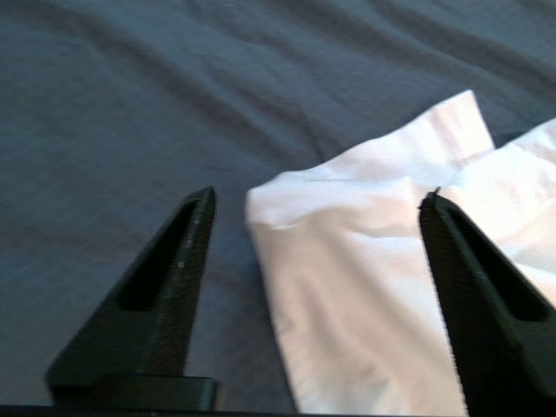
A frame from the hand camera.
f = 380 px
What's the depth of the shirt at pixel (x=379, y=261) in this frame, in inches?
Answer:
Roughly 6.5 in
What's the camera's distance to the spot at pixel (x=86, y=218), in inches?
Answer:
Roughly 6.9 in
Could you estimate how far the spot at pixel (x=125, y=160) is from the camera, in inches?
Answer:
Roughly 7.3 in
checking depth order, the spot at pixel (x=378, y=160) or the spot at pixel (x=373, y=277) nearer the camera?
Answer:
The spot at pixel (x=373, y=277)
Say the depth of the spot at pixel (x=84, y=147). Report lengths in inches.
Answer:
Roughly 7.2 in
